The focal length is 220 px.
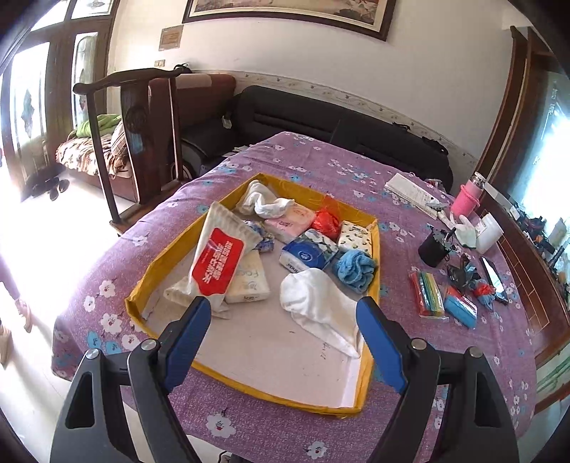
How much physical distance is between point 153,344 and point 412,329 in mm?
305

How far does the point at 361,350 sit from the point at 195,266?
0.615 feet

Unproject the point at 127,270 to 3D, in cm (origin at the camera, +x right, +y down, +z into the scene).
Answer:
(-18.7, 3.6, 21.2)

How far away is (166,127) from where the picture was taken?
1.072 metres

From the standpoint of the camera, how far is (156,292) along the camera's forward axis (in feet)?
0.659

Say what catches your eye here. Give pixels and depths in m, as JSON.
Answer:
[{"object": "red label", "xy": [213, 256], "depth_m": 0.216}, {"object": "red bag", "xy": [326, 222], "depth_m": 0.328}, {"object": "yellow-rimmed tray", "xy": [142, 281], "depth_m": 0.175}, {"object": "wooden chair", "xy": [142, 142], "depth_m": 0.610}, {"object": "blue cloth", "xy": [356, 267], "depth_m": 0.259}]

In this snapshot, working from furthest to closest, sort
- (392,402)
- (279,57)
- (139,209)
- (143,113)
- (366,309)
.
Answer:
(279,57) → (139,209) → (143,113) → (392,402) → (366,309)

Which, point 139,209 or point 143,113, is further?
point 139,209

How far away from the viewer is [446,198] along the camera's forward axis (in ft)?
2.220

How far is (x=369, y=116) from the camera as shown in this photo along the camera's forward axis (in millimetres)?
1450

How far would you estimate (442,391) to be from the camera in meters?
0.177

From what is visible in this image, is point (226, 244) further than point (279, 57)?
No

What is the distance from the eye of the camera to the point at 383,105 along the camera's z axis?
1409 millimetres

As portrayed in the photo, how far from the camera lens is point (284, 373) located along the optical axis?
7.11 inches

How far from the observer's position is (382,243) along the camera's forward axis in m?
0.382

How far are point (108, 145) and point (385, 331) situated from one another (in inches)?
76.22

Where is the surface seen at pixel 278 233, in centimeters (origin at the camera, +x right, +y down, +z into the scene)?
(-0.8, -0.8, 30.8)

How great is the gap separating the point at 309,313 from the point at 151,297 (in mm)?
164
